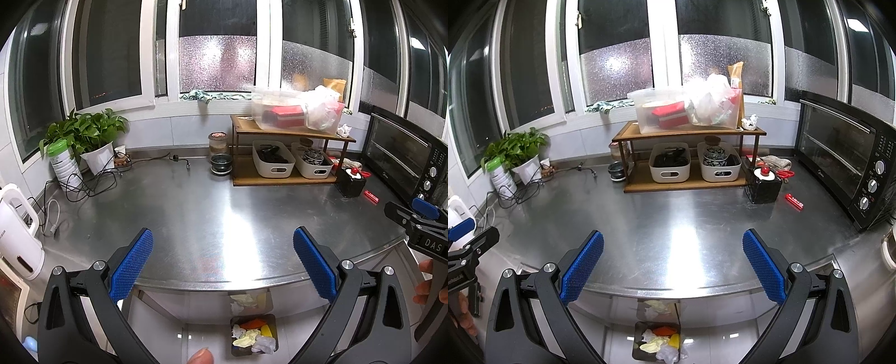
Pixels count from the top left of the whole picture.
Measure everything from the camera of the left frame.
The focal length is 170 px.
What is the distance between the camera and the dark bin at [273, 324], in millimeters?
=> 521 mm
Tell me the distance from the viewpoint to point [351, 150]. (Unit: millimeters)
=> 797 mm
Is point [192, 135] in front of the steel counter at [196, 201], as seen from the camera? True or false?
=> false
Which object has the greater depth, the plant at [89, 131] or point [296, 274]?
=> the plant at [89, 131]
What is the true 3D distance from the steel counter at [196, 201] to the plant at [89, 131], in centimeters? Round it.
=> 50 cm
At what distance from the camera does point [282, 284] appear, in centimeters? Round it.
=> 30 cm
